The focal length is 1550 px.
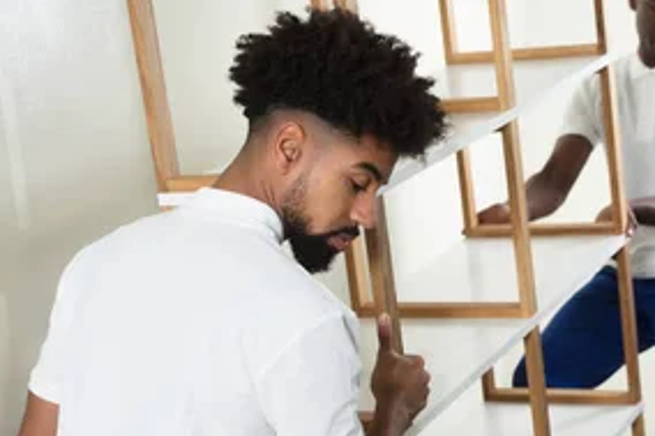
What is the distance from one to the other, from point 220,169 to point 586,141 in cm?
117

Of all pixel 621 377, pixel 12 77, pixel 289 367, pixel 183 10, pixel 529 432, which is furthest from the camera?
pixel 621 377

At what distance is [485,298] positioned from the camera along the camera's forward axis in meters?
2.98

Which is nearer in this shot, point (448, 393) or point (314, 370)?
point (314, 370)

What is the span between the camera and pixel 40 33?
240 cm

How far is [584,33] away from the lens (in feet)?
17.0

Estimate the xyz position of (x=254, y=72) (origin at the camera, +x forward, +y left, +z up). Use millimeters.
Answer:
(2007, 93, 186)

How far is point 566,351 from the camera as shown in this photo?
12.4ft

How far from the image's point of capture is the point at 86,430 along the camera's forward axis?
185 centimetres

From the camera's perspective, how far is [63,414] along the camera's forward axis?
1908 millimetres

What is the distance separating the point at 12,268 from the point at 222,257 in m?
0.61

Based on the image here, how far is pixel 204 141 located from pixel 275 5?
467 millimetres

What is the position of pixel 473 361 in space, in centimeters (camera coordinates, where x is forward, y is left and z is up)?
(261, -25, -24)

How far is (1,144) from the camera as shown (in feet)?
7.55

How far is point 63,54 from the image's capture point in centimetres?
246

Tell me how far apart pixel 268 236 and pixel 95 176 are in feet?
2.29

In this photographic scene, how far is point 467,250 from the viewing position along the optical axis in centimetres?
342

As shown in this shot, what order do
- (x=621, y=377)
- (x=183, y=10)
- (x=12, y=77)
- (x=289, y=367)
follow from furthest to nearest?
(x=621, y=377)
(x=183, y=10)
(x=12, y=77)
(x=289, y=367)

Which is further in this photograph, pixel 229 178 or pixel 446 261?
pixel 446 261

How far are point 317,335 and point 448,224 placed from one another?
244 cm

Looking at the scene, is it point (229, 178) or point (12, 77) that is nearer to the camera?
point (229, 178)

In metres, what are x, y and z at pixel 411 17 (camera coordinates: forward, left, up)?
(4.01, -0.22, 0.51)

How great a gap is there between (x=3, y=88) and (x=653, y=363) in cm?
371
